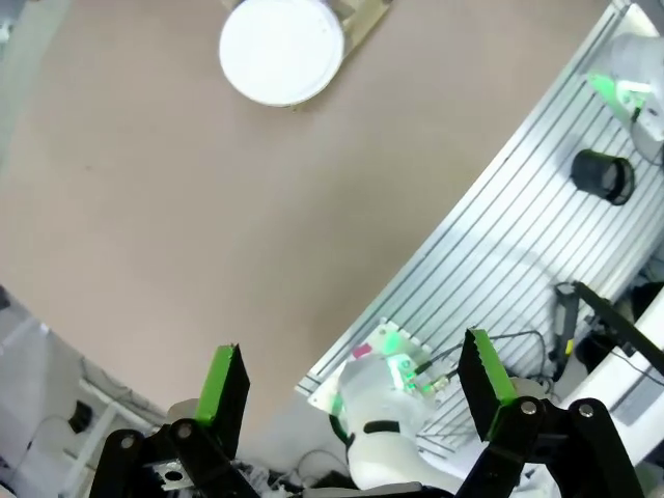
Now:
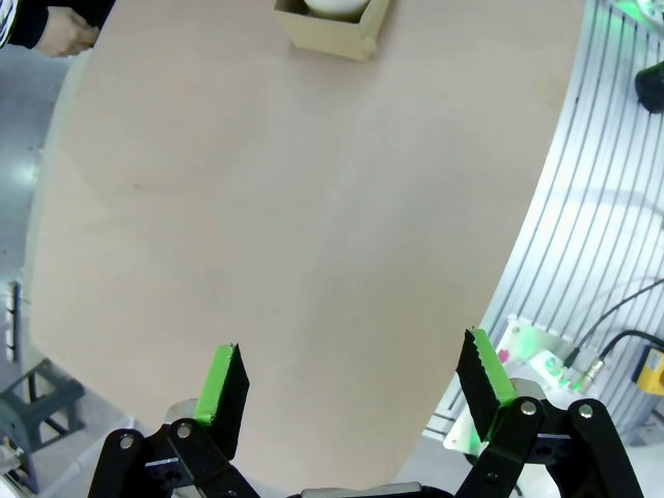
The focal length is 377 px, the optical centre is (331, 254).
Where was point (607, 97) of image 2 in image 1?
[538, 163]
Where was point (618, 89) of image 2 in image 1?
[553, 160]
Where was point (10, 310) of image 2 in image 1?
out of view
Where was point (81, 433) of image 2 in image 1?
[6, 312]
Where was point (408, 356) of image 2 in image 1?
[281, 344]
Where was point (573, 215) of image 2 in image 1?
[462, 256]
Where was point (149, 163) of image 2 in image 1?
[101, 146]
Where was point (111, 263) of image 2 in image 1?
[60, 219]
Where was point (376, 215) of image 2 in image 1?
[277, 239]
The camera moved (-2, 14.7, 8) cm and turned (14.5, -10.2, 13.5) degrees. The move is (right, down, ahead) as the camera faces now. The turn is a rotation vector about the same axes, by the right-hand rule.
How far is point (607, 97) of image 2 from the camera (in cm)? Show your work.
Same point in image 1: (538, 163)
Lens distortion: too large to triangulate
Depth by eye ≈ 45.9 cm
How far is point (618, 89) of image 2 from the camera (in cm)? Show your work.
Same point in image 1: (553, 160)
Lens distortion: too large to triangulate
Depth by eye ≈ 45.3 cm
